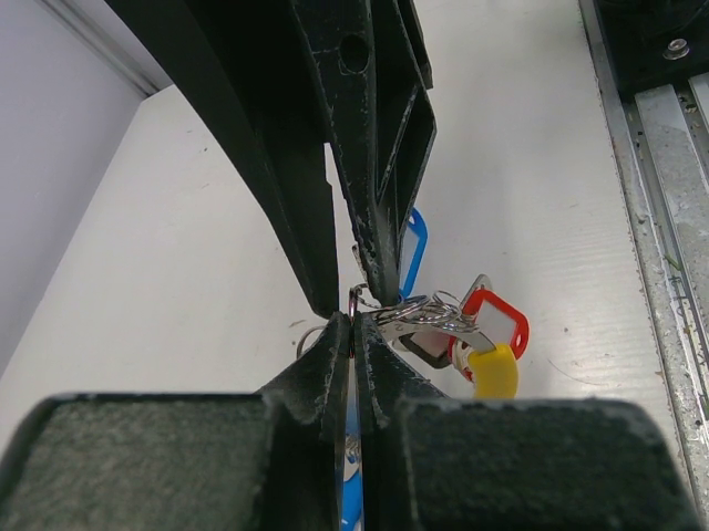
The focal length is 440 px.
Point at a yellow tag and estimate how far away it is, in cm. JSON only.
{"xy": [493, 367], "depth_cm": 16.8}
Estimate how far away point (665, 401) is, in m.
0.204
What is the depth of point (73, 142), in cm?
69.4
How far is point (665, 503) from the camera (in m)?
0.030
